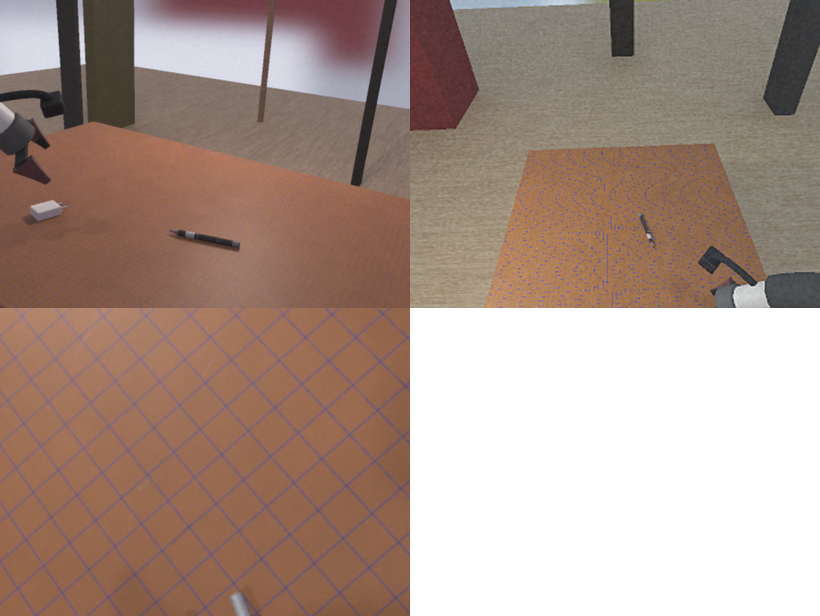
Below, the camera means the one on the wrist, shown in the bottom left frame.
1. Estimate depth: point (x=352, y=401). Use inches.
8.7 inches
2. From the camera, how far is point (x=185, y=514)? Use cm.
22.8 centimeters
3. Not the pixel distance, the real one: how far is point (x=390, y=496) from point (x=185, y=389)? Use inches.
3.1 inches
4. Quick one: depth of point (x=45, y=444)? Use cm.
24.8 centimeters
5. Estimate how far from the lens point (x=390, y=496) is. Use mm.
212 millimeters
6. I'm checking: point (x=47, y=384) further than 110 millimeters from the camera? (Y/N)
Y
